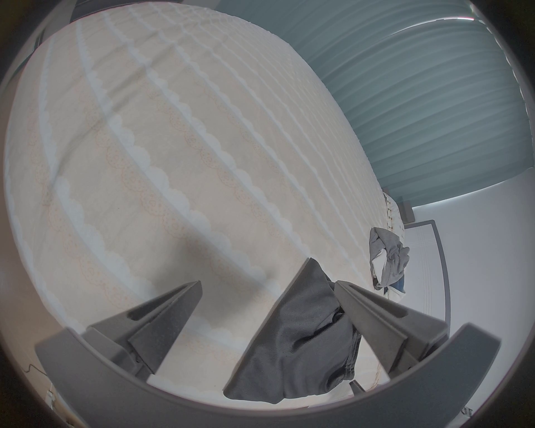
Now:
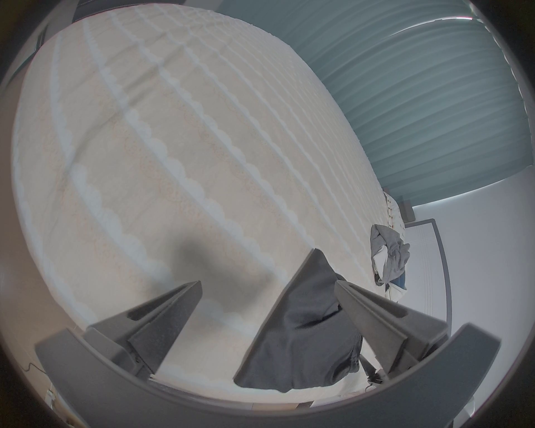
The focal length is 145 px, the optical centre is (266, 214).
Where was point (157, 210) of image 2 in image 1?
[139, 225]
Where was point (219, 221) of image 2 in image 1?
[205, 234]
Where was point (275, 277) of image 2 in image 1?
[267, 291]
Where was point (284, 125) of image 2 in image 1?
[280, 126]
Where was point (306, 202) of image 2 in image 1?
[301, 208]
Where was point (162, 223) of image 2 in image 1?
[144, 239]
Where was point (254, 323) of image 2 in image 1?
[243, 337]
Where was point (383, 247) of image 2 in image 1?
[382, 250]
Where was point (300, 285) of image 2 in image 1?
[293, 298]
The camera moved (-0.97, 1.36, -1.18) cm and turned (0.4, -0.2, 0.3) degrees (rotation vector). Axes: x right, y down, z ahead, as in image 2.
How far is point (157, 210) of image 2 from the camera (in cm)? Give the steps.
Match in image 1: (139, 225)
Lens distortion: too large to triangulate
Estimated depth ≈ 10.8 cm
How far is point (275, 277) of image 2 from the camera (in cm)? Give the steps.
Match in image 1: (267, 291)
Lens distortion: too large to triangulate
Estimated depth ≈ 17.1 cm
